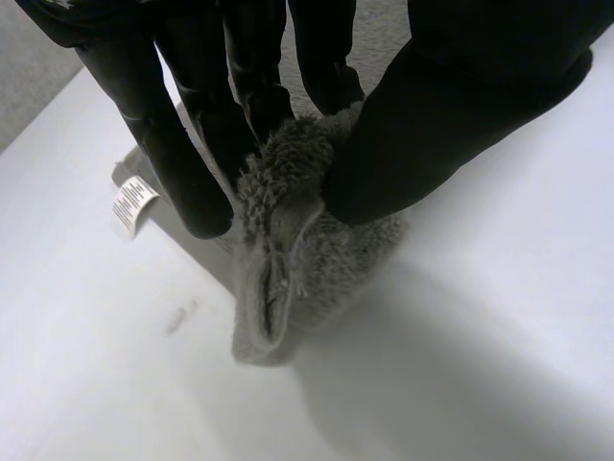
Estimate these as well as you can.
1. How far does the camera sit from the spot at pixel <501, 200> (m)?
0.185 meters
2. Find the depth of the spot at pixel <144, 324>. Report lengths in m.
0.261 meters
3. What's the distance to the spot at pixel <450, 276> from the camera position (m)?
0.179 meters
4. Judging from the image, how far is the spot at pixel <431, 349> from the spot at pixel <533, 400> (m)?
0.042 meters
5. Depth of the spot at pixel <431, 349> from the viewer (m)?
0.169 meters
